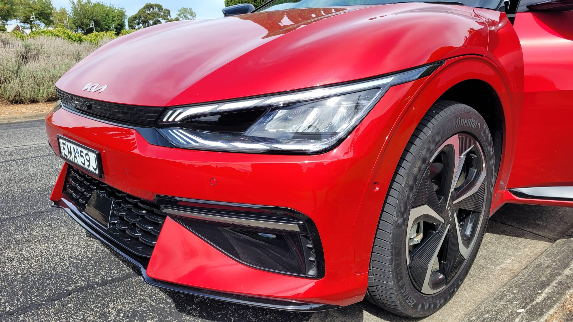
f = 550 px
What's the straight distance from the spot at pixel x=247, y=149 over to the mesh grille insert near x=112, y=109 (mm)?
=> Somewhere around 678mm.
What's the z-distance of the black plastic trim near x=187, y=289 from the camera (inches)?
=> About 77.3in.
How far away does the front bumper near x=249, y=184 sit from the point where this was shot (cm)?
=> I'd estimate 180.5cm.
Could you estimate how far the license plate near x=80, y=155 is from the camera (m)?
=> Looks like 2.305m.
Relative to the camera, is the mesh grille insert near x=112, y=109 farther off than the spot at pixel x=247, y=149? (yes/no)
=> Yes
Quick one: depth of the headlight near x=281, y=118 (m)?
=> 1.860m, roughly.
